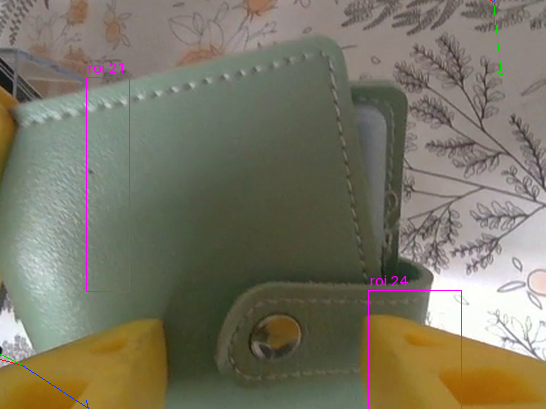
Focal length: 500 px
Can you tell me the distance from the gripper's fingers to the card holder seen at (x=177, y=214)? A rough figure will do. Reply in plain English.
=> Right now, the card holder seen at (x=177, y=214) is 3 centimetres from the gripper tips.
